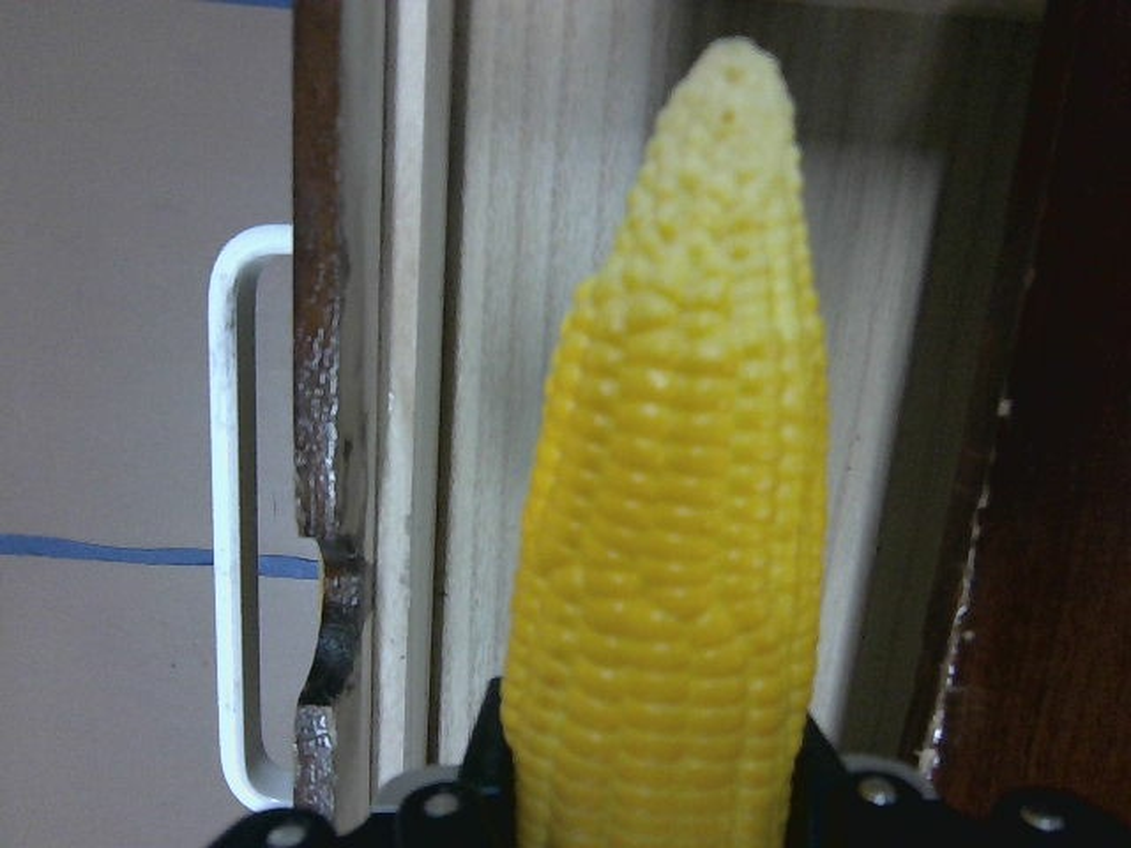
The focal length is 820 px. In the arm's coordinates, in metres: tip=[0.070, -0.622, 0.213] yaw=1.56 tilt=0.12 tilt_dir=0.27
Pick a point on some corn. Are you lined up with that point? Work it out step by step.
Corn: pixel (658, 684)
Where the gripper would land: (581, 448)
Offset right in the image ≈ -0.001 m
Offset up in the image ≈ 0.031 m, after correcting for the viewing angle (in raw pixels, the point is below the landing spot)
Image right, in the arm's axes = (cos(yaw), sin(yaw)) = (cos(1.56), sin(1.56)) = (0.011, 1.000)
Image up, in the arm's axes = (-sin(yaw), cos(yaw)) = (-1.000, 0.011)
Move = offset right × image right + offset up × image up = -0.001 × (0.011, 1.000) + 0.031 × (-1.000, 0.011) = (-0.031, -0.001) m
Target = tip + move = (0.070, -0.622) + (-0.031, -0.001) = (0.039, -0.623) m
Distance to move = √((-0.031)² + (-0.001)²) = 0.031 m
Lined up (within 0.02 m)? 0.031 ≥ 0.02, so no
